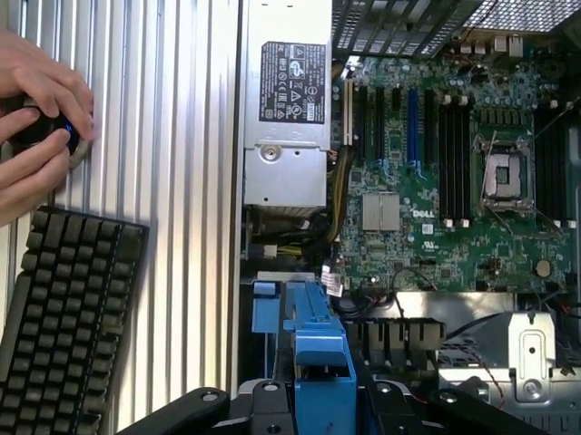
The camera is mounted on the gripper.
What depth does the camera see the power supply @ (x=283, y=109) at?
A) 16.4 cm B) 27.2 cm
B)
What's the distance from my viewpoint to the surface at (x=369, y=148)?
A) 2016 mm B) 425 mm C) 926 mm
B)
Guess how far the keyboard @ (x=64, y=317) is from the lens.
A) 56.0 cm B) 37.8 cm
B)
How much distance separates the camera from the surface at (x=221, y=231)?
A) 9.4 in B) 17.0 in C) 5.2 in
B)
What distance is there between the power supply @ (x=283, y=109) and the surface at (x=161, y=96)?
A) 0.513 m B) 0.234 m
B)
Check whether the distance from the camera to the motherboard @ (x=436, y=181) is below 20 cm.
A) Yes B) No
B)
